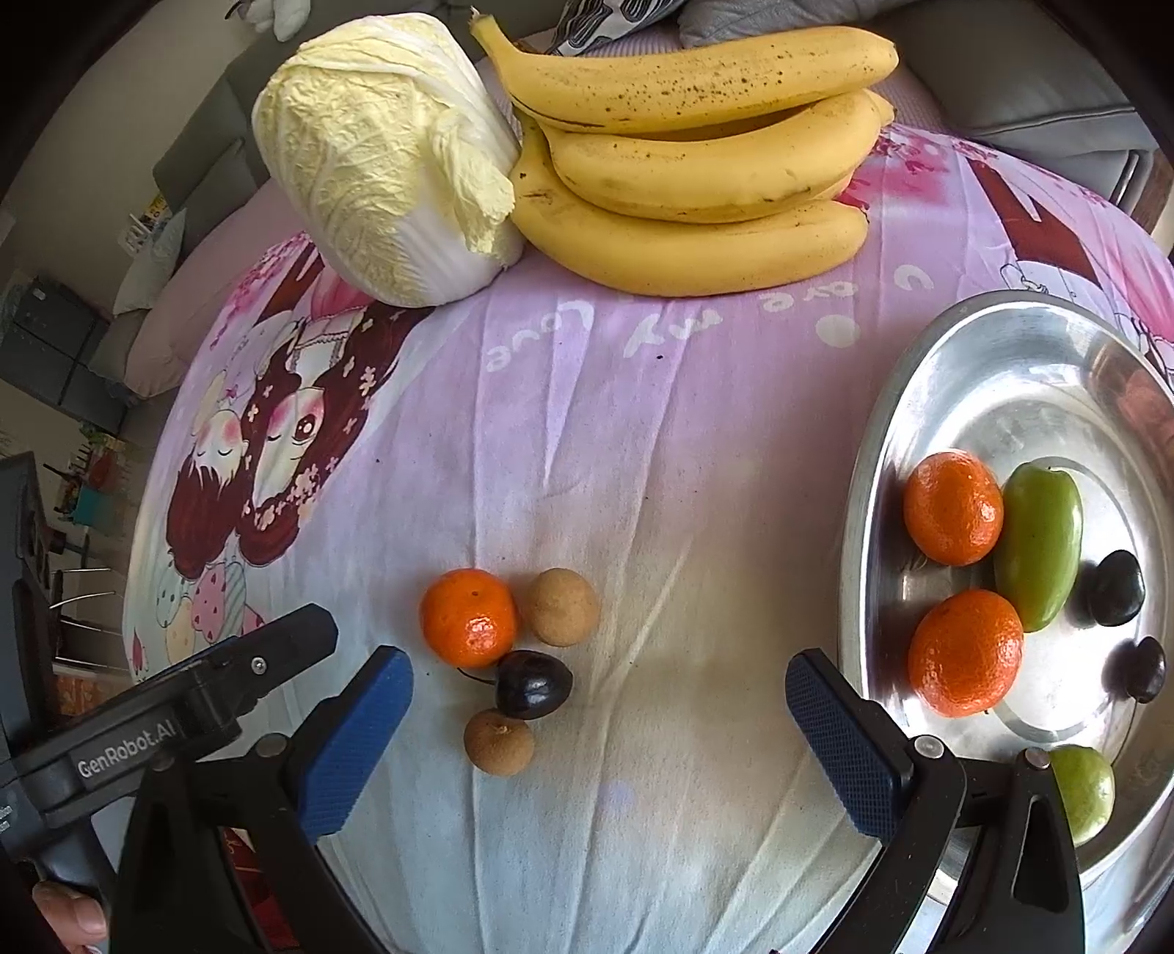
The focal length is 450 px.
Input: what is distance between the tray at x=947, y=353 and the cloth at x=661, y=456
A) 12 centimetres
B) 26 centimetres
Output: A) 12 centimetres
Input: Let me check the distance from the bananas at x=698, y=162 to the dark cherry at x=533, y=685.
A) 20 centimetres
B) 64 centimetres
C) 11 centimetres
D) 36 centimetres
Output: A) 20 centimetres
Input: Let's figure out how wide the dark cherry is.
A) 3 centimetres
B) 1 centimetre
C) 5 centimetres
D) 9 centimetres
Output: A) 3 centimetres
Input: What's farther from the viewpoint: the dark cherry or the cloth?
A) the cloth
B) the dark cherry
Output: A) the cloth
Input: i need the depth for the tray
A) 11 centimetres
B) 17 centimetres
Output: A) 11 centimetres
Input: What's the z-distance of the bananas from the camera?
A) 23 centimetres
B) 13 centimetres
Output: B) 13 centimetres
